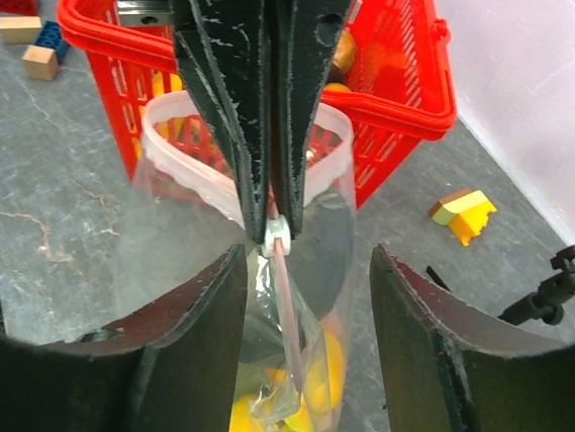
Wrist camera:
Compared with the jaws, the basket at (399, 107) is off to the right.
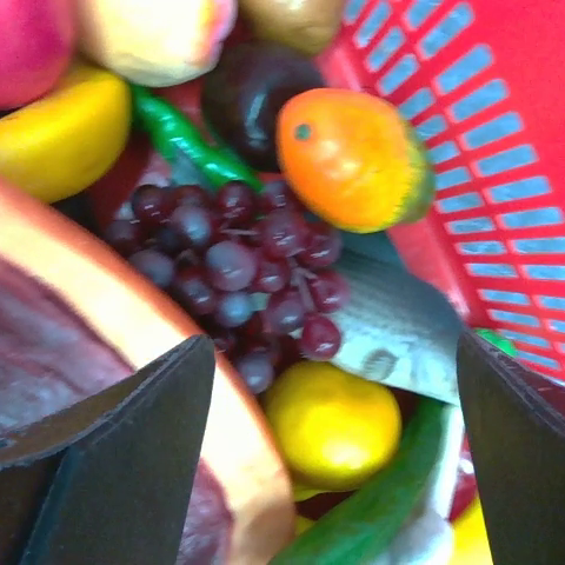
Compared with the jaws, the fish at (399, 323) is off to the right.
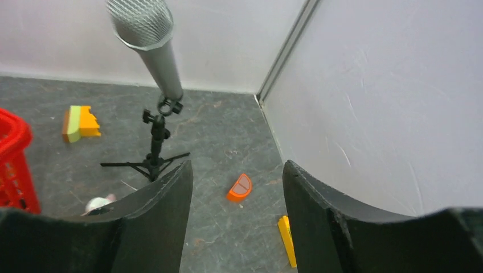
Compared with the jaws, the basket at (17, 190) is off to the left.
